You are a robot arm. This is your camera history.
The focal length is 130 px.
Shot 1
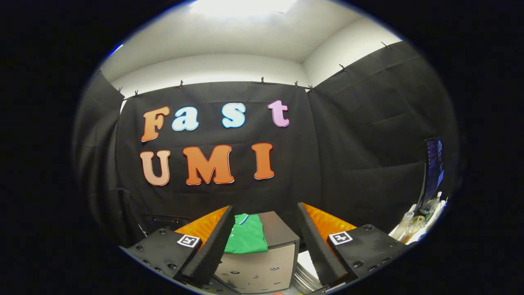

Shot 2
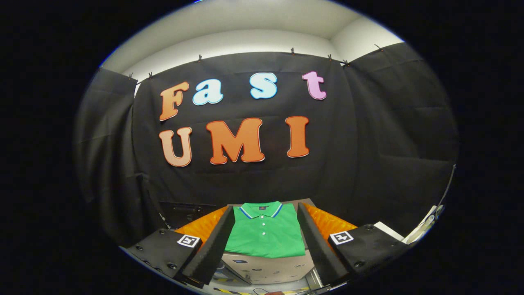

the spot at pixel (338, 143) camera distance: 100.2cm.
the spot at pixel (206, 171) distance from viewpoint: 89.1cm.
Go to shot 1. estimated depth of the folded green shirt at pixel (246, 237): 38.6cm.
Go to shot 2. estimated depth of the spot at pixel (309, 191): 102.4cm.
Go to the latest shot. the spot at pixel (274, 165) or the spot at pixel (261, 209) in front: The spot at pixel (261, 209).
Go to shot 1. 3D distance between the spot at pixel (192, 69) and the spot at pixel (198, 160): 169.3cm.
